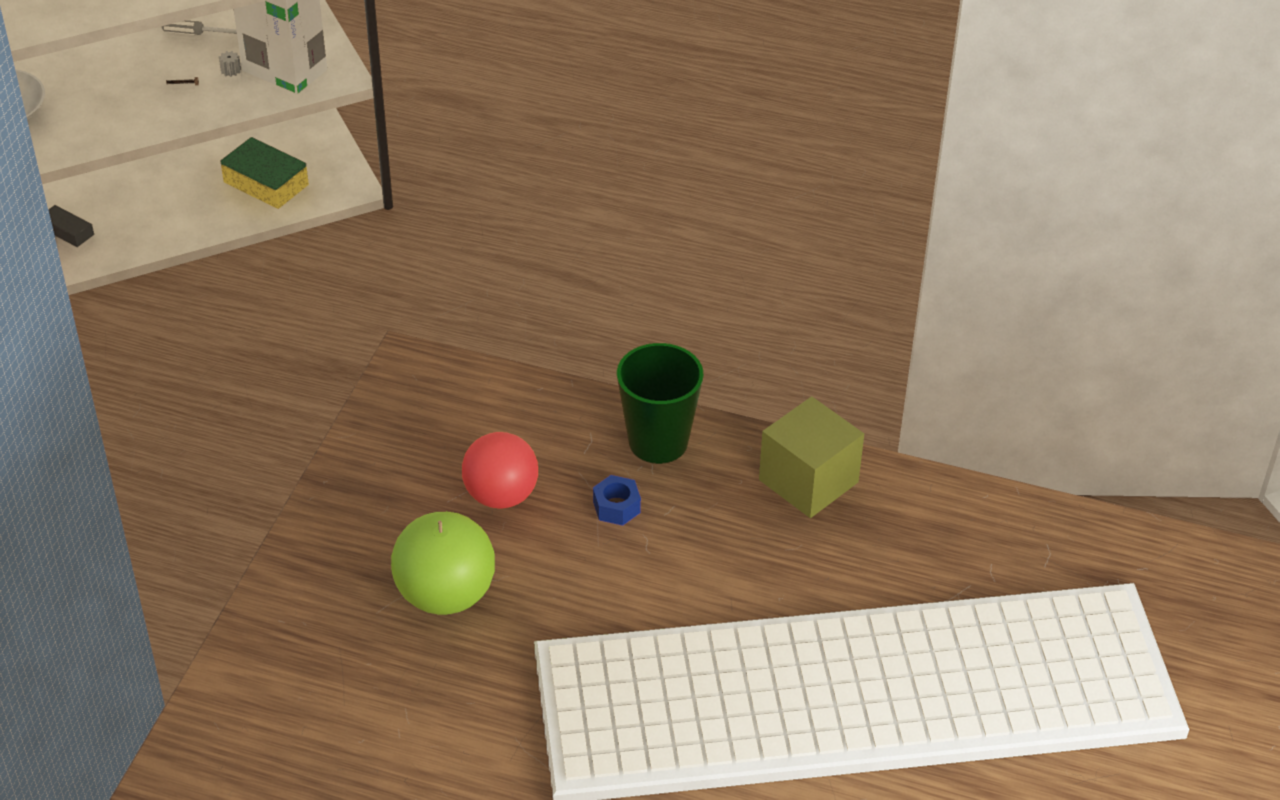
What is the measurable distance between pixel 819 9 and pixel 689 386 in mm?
1814

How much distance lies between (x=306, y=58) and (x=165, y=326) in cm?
39.3

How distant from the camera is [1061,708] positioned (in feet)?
4.936

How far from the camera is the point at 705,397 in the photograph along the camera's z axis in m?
2.778

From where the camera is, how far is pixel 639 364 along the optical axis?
1668 millimetres

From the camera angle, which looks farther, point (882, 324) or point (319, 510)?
point (882, 324)

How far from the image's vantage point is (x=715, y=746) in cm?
147.5

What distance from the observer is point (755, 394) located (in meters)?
2.783

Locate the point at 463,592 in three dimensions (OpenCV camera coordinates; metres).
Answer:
(-0.123, 0.134, 1.537)

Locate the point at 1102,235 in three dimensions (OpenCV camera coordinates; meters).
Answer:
(0.498, -0.177, 2.369)

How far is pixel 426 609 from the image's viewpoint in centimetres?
154.9

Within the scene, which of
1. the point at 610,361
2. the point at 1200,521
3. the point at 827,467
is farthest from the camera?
the point at 610,361

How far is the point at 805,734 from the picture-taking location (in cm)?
148.3

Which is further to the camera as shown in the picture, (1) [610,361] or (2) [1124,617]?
(1) [610,361]

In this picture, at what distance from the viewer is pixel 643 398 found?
162.3 centimetres

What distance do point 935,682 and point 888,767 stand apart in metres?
0.073

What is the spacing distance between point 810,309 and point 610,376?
0.957 feet

